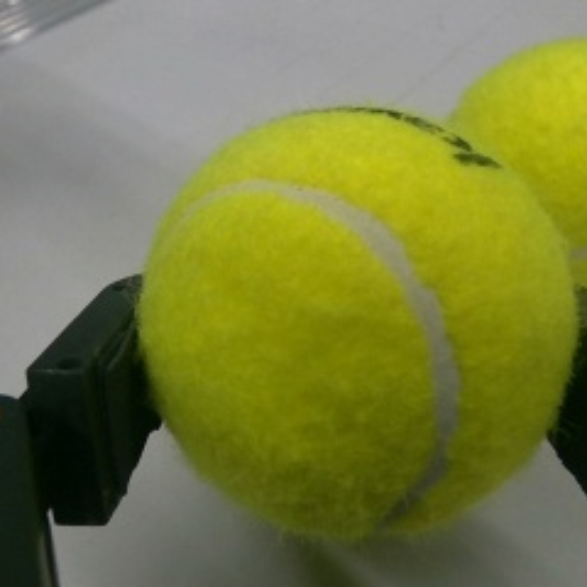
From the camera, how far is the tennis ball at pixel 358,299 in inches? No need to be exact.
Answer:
2 inches
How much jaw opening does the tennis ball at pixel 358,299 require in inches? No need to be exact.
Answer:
2 inches
